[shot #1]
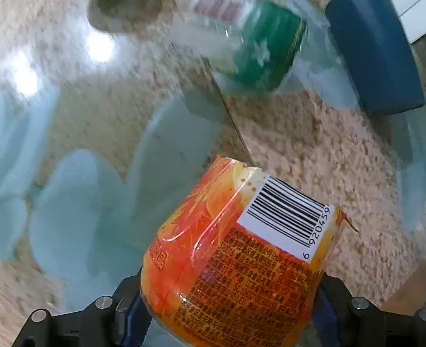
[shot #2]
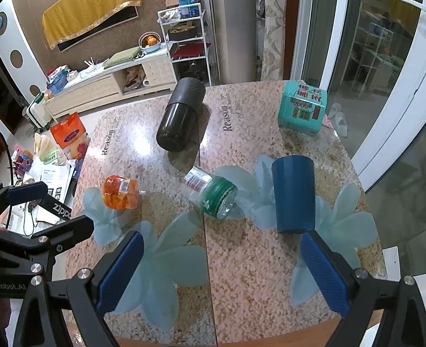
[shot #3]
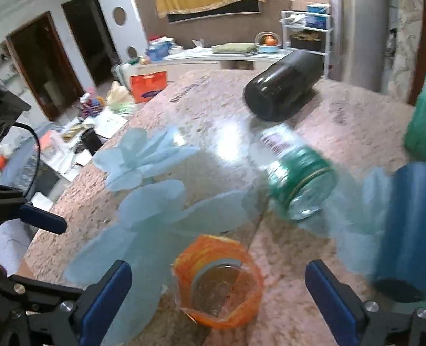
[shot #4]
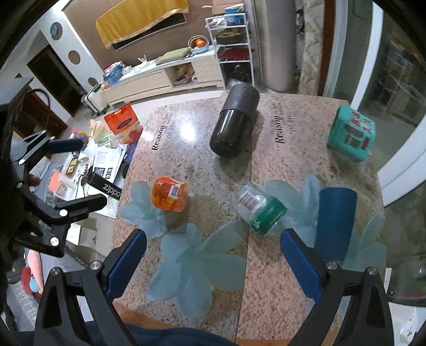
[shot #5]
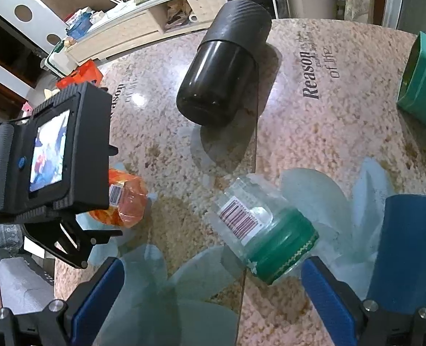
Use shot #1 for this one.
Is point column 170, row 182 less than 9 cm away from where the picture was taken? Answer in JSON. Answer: {"estimate": false}
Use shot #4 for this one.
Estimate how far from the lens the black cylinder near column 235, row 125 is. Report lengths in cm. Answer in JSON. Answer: {"estimate_cm": 32.0}
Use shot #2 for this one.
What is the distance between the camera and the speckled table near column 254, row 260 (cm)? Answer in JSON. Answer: {"estimate_cm": 28.6}
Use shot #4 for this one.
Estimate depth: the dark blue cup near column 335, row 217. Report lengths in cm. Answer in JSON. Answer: {"estimate_cm": 20.0}
